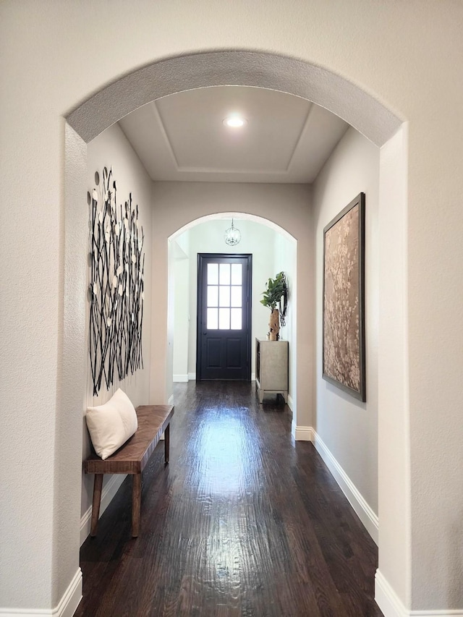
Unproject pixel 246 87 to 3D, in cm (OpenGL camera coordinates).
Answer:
(9, 131, -255)

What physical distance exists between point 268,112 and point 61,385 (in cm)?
218

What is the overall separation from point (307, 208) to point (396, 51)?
2.60 m

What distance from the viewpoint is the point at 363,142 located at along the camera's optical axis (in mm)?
2721

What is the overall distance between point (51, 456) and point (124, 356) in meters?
1.59

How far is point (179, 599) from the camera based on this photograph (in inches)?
73.5

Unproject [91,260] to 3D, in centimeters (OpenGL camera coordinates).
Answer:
(-80, 28, -247)

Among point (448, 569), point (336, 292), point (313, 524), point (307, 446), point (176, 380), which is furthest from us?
point (176, 380)

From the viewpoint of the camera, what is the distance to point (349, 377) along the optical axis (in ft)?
9.53

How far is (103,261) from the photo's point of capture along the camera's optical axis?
105 inches

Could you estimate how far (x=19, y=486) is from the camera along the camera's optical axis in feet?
5.41

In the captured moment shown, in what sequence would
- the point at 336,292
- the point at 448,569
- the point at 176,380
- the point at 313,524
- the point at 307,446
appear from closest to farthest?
the point at 448,569 → the point at 313,524 → the point at 336,292 → the point at 307,446 → the point at 176,380

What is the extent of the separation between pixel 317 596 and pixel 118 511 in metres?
1.39

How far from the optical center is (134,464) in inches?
92.8

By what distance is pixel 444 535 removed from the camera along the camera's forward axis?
1.65 metres

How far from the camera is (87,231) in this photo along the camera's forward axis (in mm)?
2420

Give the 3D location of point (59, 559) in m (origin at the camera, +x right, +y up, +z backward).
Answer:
(-0.67, -0.97, -1.67)

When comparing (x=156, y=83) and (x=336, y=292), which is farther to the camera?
(x=336, y=292)

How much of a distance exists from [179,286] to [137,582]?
645 cm

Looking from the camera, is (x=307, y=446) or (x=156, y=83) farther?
(x=307, y=446)

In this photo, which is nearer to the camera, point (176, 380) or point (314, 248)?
point (314, 248)

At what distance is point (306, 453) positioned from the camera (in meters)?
3.93

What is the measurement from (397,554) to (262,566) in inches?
28.4
